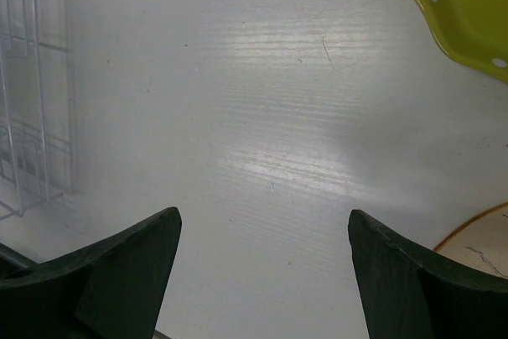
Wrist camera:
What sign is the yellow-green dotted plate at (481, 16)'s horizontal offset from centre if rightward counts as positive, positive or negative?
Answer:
Positive.
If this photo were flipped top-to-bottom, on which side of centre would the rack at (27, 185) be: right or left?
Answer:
Left.
